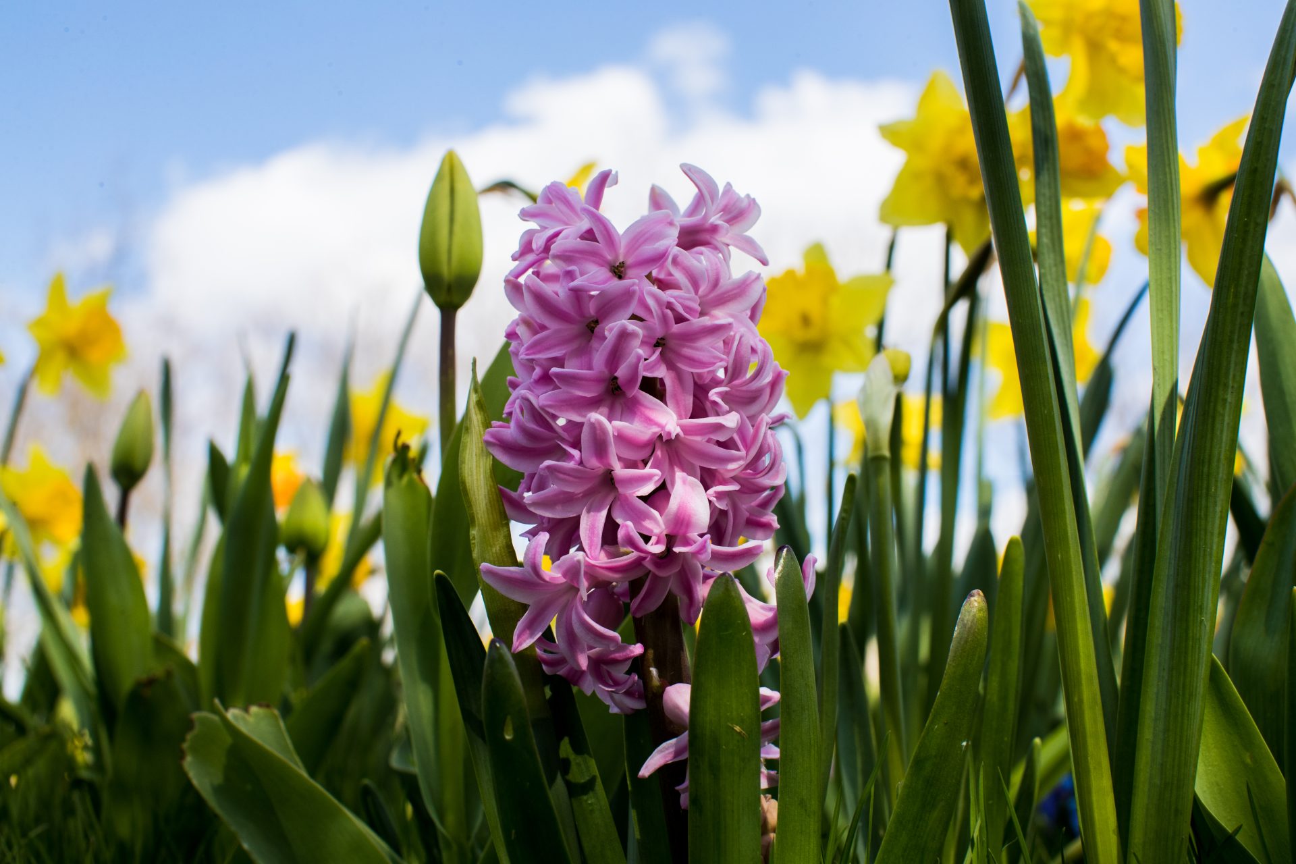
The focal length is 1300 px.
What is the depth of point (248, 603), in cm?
51.2
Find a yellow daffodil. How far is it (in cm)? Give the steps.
Position in the image: (939, 167)
Opposite edges: (932, 75), (959, 245)
Span in pixels = √((959 - 932)² + (245 - 75)²) = 172 px
Real span ≈ 7.1 cm
Distance from the camera = focal length · real span / span in pixels = 1300 · 7.1 / 172 = 53.7 cm
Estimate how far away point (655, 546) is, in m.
0.288
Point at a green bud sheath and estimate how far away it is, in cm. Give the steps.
Position in the image: (451, 236)
Opposite edges: (449, 308), (453, 150)
Span in pixels = √((453 - 449)² + (308 - 150)²) = 158 px
Real span ≈ 5.1 cm
Distance from the camera = focal length · real span / span in pixels = 1300 · 5.1 / 158 = 42.0 cm
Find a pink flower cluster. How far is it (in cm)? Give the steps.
Position in the image: (634, 422)
Opposite edges: (615, 710), (653, 190)
Span in pixels = √((653 - 615)² + (710 - 190)²) = 521 px
Real span ≈ 12.0 cm
Distance from the camera = focal length · real span / span in pixels = 1300 · 12.0 / 521 = 29.9 cm
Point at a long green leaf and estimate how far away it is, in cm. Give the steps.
Position in the image: (421, 646)
Opposite edges: (402, 445), (453, 837)
Span in pixels = √((453 - 402)² + (837 - 445)²) = 395 px
Real span ≈ 12.1 cm
Distance from the camera = focal length · real span / span in pixels = 1300 · 12.1 / 395 = 39.8 cm
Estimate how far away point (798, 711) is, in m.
0.288
